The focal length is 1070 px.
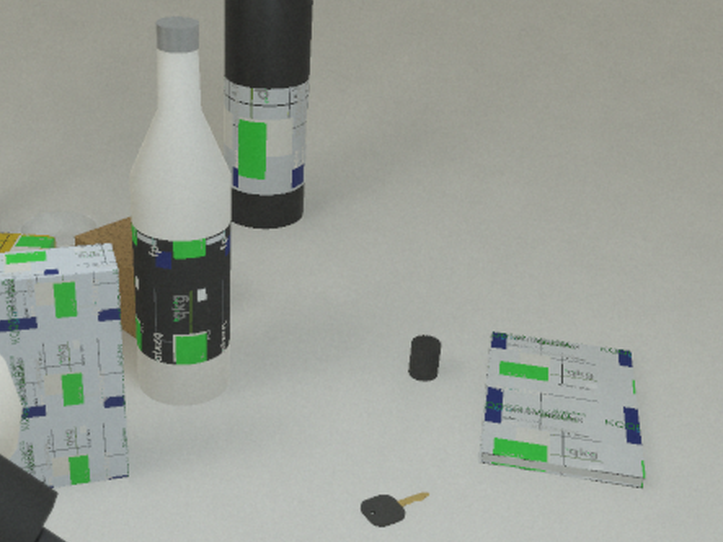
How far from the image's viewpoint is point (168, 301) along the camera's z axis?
0.80 meters

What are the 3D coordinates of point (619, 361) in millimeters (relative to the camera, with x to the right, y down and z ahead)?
(222, 78, 938)

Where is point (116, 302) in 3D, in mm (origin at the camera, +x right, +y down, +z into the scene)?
(-162, 21, 697)

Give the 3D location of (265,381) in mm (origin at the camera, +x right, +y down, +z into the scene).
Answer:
(-81, 92, 891)

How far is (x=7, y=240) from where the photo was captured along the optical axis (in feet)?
3.05

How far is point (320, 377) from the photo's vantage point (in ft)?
2.96

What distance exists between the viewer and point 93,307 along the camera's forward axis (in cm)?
69.3

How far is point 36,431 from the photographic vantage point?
28.56 inches

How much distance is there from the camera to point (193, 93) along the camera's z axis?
29.69 inches

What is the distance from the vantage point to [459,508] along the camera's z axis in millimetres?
770

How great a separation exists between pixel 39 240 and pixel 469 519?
0.45 meters

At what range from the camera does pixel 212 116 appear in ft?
4.64

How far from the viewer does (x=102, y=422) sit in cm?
73.9
